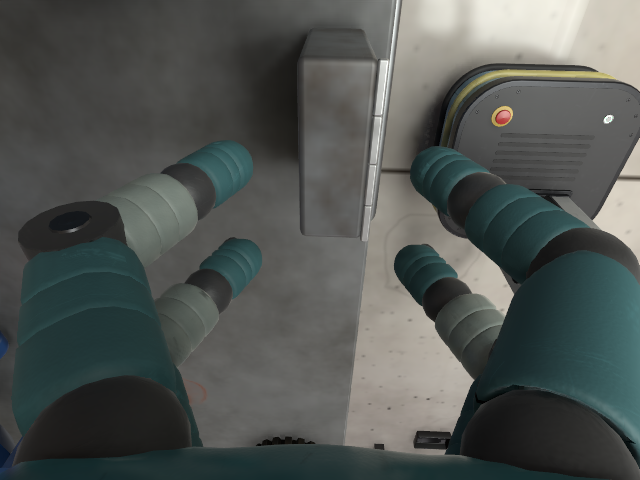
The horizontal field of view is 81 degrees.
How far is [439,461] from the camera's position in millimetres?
40

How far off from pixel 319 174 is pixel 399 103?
1.032 metres

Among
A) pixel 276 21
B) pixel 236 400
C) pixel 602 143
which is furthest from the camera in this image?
pixel 602 143

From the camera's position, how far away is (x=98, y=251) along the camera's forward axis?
0.066 meters

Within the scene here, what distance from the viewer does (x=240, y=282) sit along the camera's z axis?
125 millimetres

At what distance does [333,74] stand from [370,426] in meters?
2.371

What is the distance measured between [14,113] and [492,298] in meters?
1.628

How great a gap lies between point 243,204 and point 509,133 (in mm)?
834

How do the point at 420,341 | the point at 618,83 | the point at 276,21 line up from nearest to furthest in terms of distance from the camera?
the point at 276,21
the point at 618,83
the point at 420,341

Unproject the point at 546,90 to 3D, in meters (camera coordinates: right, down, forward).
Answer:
(0.503, -0.332, 0.828)

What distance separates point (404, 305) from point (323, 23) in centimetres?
148.8

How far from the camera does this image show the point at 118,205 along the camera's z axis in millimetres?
79

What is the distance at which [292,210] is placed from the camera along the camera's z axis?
26.5cm

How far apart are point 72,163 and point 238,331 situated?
0.618 feet

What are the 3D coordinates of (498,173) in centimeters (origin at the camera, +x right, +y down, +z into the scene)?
(45.4, -16.9, 94.9)

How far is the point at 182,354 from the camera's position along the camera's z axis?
0.103m

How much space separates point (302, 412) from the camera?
1.390ft

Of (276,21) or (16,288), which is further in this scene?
(16,288)

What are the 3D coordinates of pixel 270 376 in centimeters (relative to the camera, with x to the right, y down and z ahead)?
(-5.1, 14.1, 38.4)

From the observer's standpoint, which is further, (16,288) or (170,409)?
(16,288)

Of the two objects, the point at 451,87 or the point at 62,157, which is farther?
the point at 451,87

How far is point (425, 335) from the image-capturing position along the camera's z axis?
1.696 meters

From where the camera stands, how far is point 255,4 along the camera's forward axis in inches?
7.54
